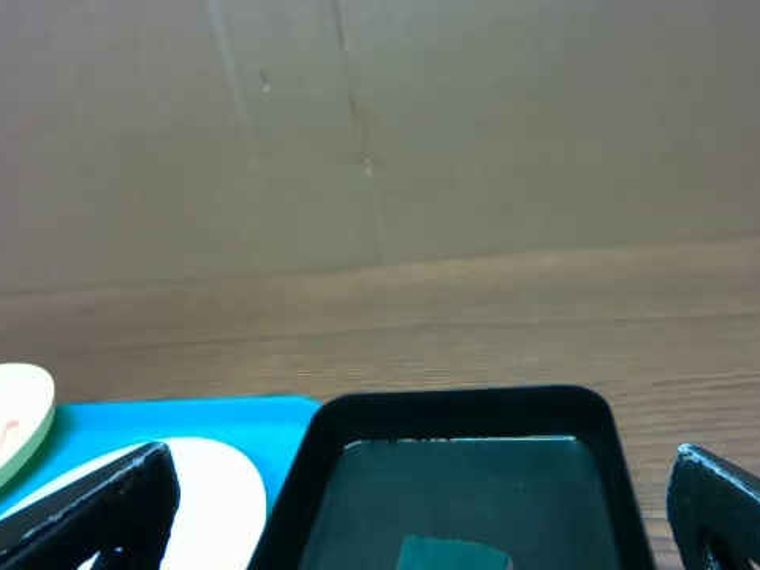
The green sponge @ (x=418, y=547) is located 19 cm from the end effector's fingertips.
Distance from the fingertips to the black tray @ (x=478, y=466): 25 cm.
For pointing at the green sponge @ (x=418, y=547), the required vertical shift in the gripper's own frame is down.
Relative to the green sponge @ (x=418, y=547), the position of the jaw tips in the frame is higher.
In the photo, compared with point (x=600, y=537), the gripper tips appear higher.
